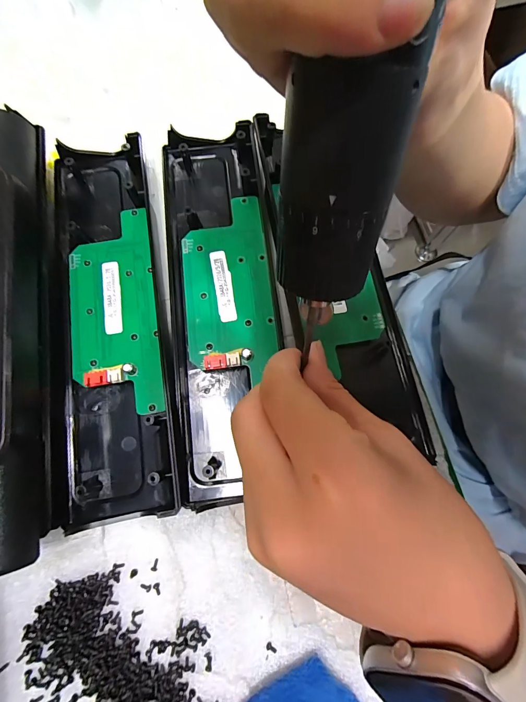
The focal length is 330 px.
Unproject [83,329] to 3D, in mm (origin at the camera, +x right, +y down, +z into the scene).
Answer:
(-111, -13, 201)

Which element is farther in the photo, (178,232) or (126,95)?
(126,95)

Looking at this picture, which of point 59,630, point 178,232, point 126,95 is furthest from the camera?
point 126,95

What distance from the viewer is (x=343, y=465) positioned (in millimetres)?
91

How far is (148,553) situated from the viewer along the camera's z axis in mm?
181

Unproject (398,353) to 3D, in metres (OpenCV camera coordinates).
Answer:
(0.087, 0.002, 0.209)

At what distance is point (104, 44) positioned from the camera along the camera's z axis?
0.278 meters

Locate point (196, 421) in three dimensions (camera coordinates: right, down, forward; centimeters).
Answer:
(-4.0, 4.2, 19.6)

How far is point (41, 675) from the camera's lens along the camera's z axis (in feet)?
0.541

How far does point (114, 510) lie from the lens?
18.0 cm

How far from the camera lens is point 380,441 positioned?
0.395 feet

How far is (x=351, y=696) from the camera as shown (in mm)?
162

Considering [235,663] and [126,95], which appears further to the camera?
[126,95]

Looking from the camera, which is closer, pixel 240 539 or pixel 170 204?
pixel 240 539

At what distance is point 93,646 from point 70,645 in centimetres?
1.1

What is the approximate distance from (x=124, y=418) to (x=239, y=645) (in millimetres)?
137

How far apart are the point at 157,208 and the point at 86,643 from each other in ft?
0.860

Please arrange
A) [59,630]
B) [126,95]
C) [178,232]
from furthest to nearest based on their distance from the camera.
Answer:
[126,95], [178,232], [59,630]

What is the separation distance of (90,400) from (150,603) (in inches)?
4.56

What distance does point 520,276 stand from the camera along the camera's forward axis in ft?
0.623

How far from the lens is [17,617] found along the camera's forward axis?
169 mm

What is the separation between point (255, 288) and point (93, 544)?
17.5 cm

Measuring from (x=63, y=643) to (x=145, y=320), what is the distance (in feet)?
0.574
